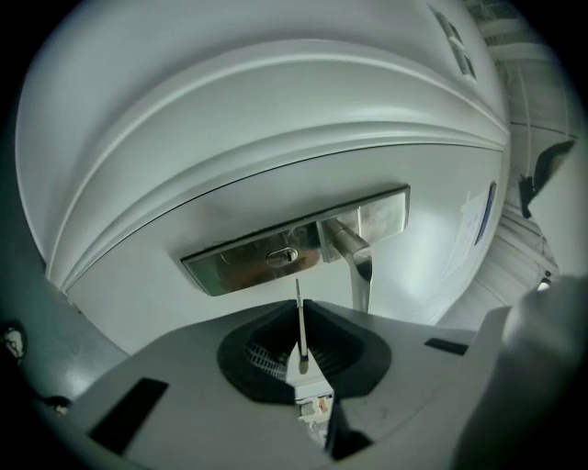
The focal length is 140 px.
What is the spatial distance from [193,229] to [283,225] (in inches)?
3.97

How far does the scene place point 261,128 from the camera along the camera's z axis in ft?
0.321

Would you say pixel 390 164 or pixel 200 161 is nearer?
pixel 200 161

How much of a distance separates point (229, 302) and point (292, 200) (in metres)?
0.176

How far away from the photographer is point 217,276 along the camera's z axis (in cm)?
15.2

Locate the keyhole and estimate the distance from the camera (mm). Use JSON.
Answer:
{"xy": [283, 257], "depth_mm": 158}

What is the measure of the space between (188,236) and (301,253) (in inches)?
5.22

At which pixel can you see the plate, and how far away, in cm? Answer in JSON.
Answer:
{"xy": [230, 267], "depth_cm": 15.0}

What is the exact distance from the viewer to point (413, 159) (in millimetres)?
148

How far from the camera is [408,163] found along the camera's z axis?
0.150 m

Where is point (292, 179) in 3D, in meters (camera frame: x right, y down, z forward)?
(-0.004, -0.054, 0.133)

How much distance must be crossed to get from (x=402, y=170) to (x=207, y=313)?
369 millimetres

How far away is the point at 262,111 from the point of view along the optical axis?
87mm

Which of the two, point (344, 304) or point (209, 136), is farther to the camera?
point (344, 304)

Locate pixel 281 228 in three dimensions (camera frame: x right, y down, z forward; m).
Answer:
(-0.016, -0.006, 0.148)

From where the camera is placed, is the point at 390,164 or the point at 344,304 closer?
the point at 390,164

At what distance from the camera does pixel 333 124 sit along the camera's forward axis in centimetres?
10.9

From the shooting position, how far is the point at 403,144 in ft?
0.447

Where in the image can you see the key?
(300, 324)

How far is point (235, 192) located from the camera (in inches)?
5.02
